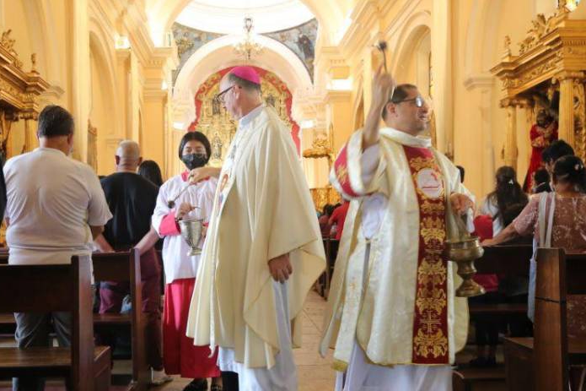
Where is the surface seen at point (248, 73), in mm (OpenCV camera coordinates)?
(-261, -693, 3786)

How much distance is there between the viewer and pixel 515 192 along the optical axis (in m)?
5.22

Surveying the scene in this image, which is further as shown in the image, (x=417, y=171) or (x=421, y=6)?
(x=421, y=6)

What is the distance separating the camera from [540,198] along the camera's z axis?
4.22 m

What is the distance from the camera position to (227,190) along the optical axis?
3.56 metres

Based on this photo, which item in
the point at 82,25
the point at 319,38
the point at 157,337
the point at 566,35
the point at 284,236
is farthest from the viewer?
the point at 319,38

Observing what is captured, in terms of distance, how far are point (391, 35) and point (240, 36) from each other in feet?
47.2

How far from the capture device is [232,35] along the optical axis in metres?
29.0

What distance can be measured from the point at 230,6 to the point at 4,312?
88.7 ft

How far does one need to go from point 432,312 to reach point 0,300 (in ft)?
6.49

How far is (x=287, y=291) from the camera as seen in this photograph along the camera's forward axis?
11.6 feet

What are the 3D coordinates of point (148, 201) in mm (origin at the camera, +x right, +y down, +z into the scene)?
(-1118, 46, 5002)

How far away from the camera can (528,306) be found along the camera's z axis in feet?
14.6

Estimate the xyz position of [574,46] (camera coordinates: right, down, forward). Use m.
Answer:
(3.25, -1.72, 7.98)

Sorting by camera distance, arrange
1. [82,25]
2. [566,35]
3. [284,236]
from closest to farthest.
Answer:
[284,236] → [566,35] → [82,25]

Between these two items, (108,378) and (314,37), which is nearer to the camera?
(108,378)

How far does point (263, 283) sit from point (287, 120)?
28465 mm

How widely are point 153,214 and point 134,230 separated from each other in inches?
14.9

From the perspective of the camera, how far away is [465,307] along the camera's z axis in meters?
3.18

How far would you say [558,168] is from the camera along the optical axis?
4169mm

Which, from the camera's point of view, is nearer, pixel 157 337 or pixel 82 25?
pixel 157 337

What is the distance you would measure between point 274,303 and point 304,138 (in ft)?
80.7

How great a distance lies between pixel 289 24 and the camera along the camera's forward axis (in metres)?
28.5
